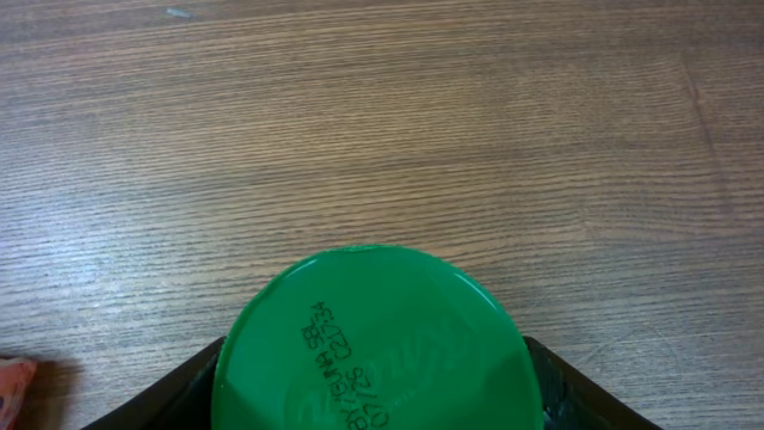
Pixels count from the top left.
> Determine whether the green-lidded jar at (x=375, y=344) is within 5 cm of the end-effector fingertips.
Yes
